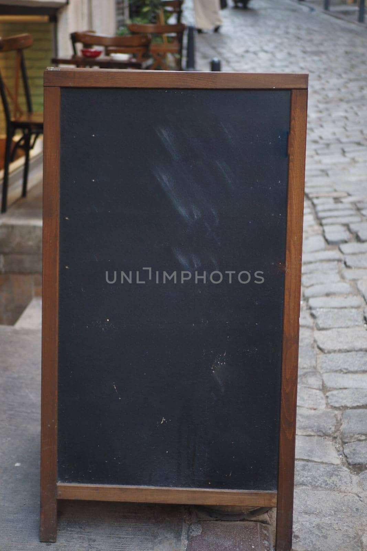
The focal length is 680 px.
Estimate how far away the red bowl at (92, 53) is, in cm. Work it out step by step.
Edges: (81, 52), (101, 53)
Real size ≈ 19.4 cm
Size in the image = √((101 − 81)² + (53 − 52)²) = 20 px
Depth = focal length × real size / size in the image = 680 × 19.4 / 20 = 659.6 cm
